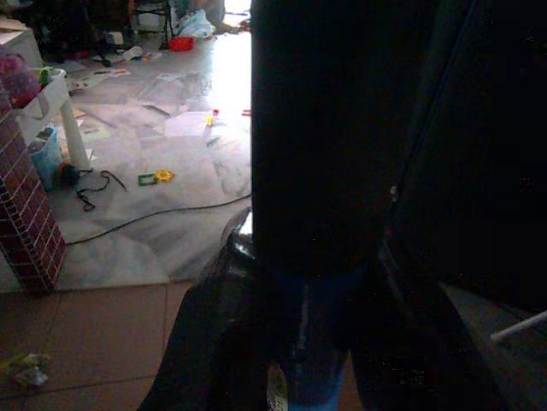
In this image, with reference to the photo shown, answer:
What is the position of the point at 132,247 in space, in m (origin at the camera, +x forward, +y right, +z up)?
(1.106, -0.455, -0.145)

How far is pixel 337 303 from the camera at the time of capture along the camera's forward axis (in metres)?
0.07

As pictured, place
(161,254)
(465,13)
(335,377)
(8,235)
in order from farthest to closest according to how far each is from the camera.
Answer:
(161,254) > (8,235) > (465,13) > (335,377)

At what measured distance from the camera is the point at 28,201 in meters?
0.85

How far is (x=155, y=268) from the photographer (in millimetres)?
1043

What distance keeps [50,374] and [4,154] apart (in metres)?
0.51

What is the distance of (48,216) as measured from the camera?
95.9 cm

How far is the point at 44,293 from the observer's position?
37.62 inches

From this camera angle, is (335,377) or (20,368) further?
(20,368)

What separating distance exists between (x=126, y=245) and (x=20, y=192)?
36.1 centimetres

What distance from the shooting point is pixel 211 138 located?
66.88 inches

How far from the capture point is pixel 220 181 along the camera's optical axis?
1.42m

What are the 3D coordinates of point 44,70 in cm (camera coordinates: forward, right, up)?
(109.9, -73.4, 41.6)

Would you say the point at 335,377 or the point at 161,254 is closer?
the point at 335,377

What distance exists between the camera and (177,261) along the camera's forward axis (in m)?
1.07

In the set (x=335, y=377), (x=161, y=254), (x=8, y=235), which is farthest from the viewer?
(x=161, y=254)

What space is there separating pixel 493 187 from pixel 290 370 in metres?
0.95

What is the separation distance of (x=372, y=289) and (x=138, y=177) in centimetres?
146.1

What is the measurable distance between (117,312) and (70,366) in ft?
0.50

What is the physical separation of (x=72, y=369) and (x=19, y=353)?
0.472 feet

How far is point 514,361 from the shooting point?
884mm

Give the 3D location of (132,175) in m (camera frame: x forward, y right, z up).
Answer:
(1.414, -0.579, 0.104)

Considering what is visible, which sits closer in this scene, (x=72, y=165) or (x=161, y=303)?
(x=161, y=303)
